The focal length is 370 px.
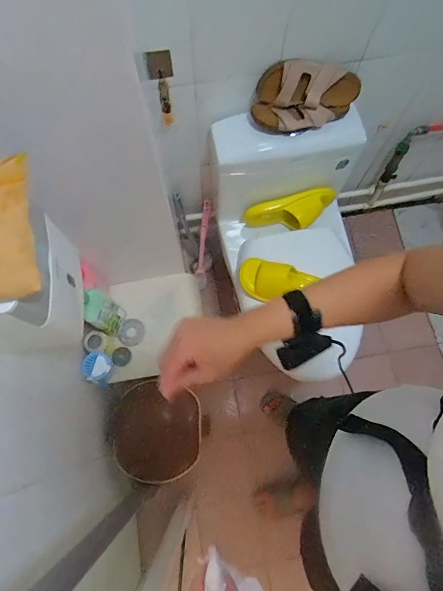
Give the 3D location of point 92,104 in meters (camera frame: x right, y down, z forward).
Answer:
(-0.307, -0.453, 0.877)

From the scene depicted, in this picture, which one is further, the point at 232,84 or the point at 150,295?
the point at 150,295

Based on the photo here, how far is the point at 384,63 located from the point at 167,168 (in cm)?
61.2

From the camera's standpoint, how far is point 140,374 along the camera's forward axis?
1.086 meters

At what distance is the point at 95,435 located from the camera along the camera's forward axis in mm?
974

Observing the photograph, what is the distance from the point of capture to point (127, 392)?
1.064 m

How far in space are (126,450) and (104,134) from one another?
2.769ft

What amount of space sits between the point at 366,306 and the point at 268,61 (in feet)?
2.344

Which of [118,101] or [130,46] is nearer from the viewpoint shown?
[130,46]

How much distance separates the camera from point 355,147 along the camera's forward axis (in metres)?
0.988

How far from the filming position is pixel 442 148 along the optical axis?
125.4cm

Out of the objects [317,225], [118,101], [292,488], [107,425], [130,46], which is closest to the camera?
[130,46]

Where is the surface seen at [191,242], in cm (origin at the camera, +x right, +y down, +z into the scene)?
(-11.6, -20.1, 141.6)

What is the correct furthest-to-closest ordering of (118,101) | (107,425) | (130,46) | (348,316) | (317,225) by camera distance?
1. (317,225)
2. (107,425)
3. (118,101)
4. (130,46)
5. (348,316)

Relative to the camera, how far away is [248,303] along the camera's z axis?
1059 mm

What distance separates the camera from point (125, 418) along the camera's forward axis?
104.8cm

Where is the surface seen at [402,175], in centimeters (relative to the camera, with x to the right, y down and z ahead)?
(65.1, -43.1, 135.5)

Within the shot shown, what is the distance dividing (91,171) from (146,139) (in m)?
0.173

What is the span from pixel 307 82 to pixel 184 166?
1.353ft

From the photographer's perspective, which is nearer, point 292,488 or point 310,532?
point 310,532

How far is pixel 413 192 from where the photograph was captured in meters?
1.457

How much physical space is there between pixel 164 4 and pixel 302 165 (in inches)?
19.17

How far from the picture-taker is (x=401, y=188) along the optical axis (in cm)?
141.3
